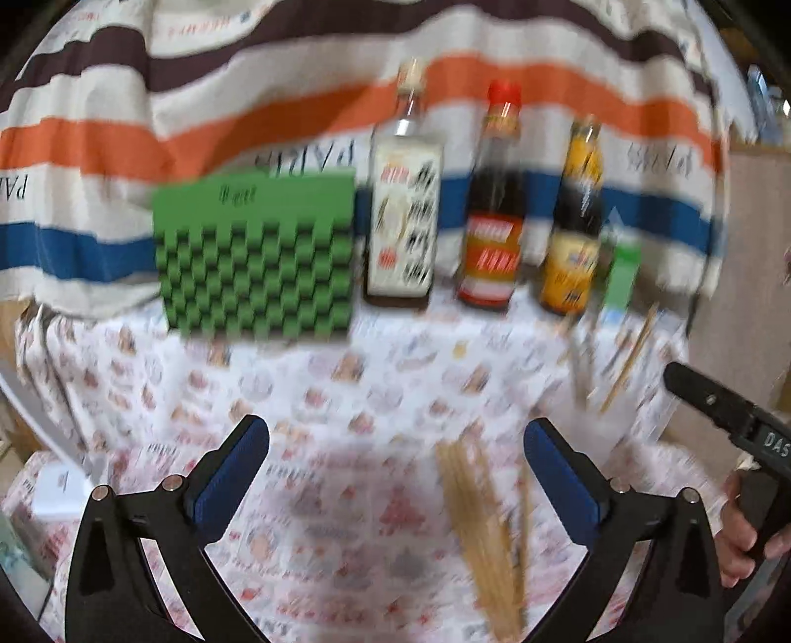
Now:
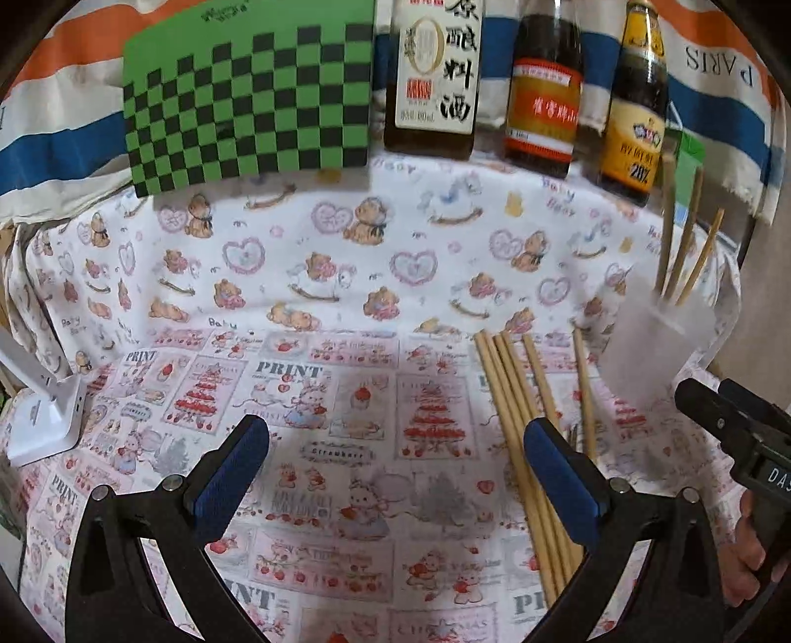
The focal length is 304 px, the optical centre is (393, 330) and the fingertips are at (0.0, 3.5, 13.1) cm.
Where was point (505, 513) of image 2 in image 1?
[455, 571]
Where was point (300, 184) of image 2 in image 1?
[300, 340]
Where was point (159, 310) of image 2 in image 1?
[181, 416]
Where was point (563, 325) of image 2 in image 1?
[508, 429]
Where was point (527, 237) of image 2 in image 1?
[472, 370]
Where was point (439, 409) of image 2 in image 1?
[406, 502]
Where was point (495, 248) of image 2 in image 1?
[448, 380]
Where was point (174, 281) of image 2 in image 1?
[195, 396]
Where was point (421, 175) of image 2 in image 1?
[388, 336]
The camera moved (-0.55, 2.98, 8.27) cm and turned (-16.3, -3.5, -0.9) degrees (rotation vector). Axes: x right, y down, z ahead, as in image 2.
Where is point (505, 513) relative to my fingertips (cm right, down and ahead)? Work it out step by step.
In image 1: (455, 571)
Lens distortion: too large to triangulate
Depth by eye ≈ 14.4 cm
Right of the camera ≈ 6.5 cm
Down from the camera ≈ 10.6 cm
From the fingertips = (right, down, depth) - fingertips = (6.5, 10.6, 14.4) - (0.0, 3.5, 13.1) = (6.5, 7.1, 1.3) cm
Would closing now pinch that exact spot? no
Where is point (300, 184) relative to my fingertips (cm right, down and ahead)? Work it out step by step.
In image 1: (300, 340)
Lens distortion: too large to triangulate
Depth by eye ≈ 18.1 cm
Right of the camera ≈ -6.2 cm
Down from the camera ≈ -9.8 cm
From the fingertips = (right, down, depth) - fingertips = (-6.2, -9.8, 18.1) - (0.0, 3.5, 13.1) = (-6.2, -13.3, 5.0) cm
Would closing now pinch that exact spot? no
